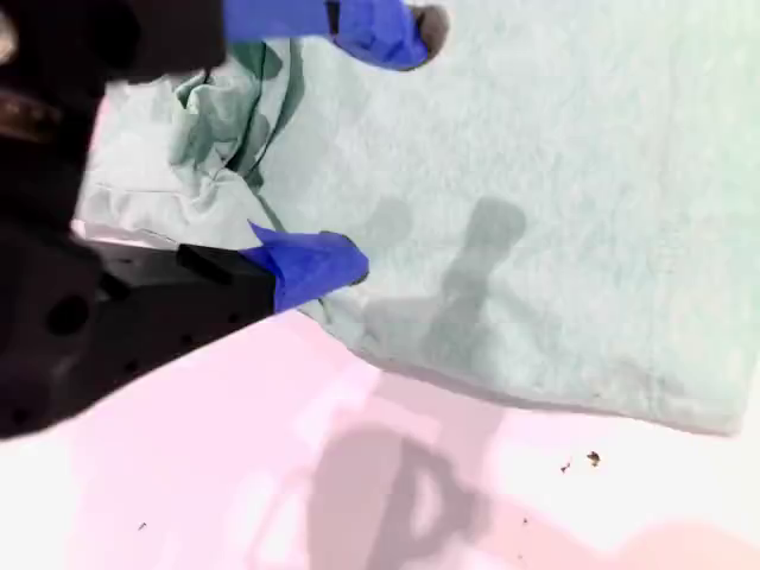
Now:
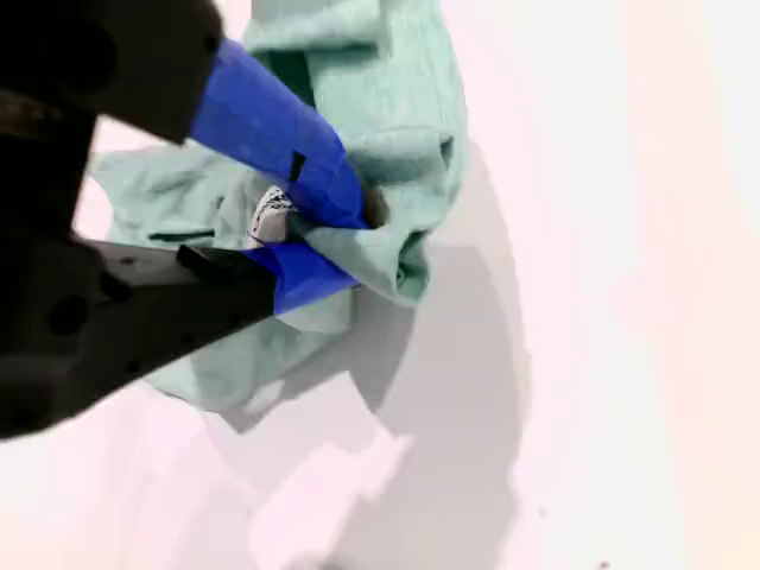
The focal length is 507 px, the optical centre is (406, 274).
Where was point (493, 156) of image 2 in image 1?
out of view
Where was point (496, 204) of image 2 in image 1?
out of view
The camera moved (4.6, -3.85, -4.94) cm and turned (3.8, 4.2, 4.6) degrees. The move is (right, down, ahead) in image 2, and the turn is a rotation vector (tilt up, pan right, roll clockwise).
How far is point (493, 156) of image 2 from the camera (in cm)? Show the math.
In image 1: out of view, so can't triangulate
Depth: about 16.1 cm
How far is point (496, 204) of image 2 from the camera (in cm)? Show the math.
In image 1: out of view, so can't triangulate
Depth: about 15.8 cm
